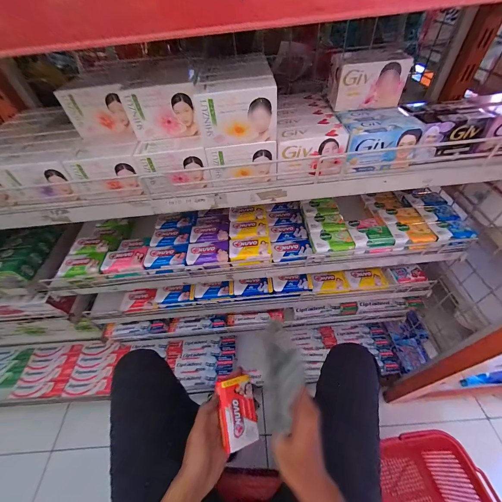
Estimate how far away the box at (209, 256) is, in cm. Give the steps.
Opposite edges: (185, 257), (228, 253)
True size ≈ 8.8 cm
Size in pixels = √((228 − 185)² + (257 − 253)²) = 43 px
Focal length ≈ 240 px
Distance = focal length × true size / size in pixels = 240 × 8.8 / 43 = 49.1 cm
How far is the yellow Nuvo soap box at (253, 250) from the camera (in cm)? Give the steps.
Opposite edges: (228, 253), (271, 250)
True size ≈ 8.6 cm
Size in pixels = √((271 − 228)² + (253 − 250)²) = 43 px
Distance = focal length × true size / size in pixels = 240 × 8.6 / 43 = 48.0 cm
